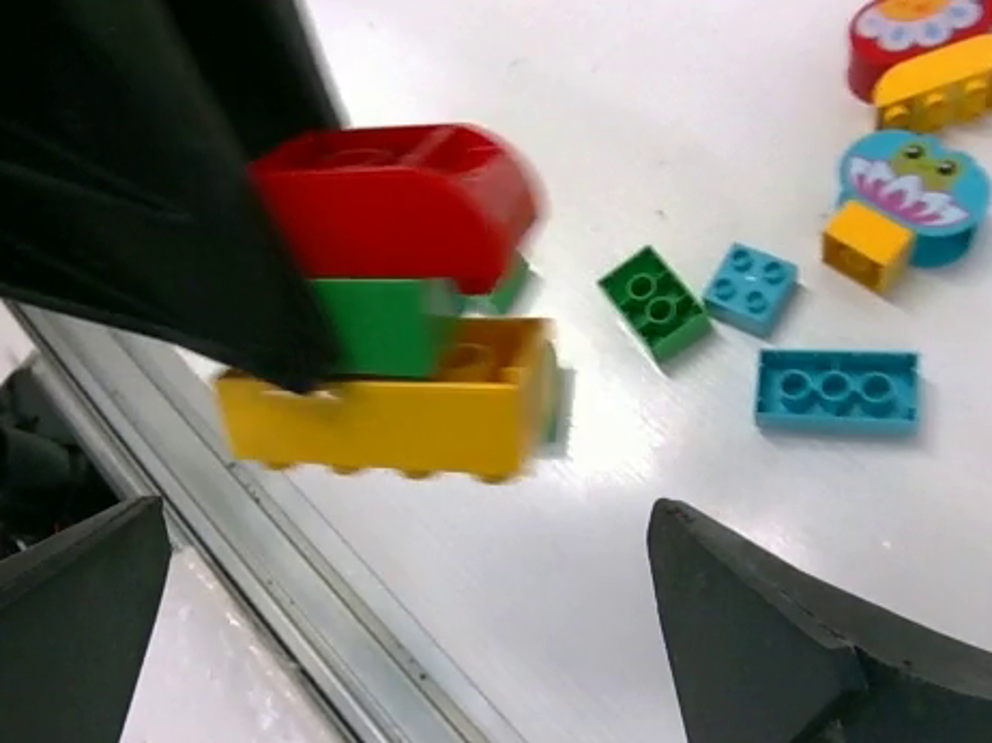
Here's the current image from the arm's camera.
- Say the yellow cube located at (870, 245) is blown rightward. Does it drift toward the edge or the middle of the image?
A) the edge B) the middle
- A) the edge
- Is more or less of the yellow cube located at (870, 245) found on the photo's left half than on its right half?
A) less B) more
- A) less
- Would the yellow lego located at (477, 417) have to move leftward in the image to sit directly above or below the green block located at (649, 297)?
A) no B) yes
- A) no
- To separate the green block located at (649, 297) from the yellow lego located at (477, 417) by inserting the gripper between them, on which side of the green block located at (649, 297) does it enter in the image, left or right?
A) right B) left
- B) left
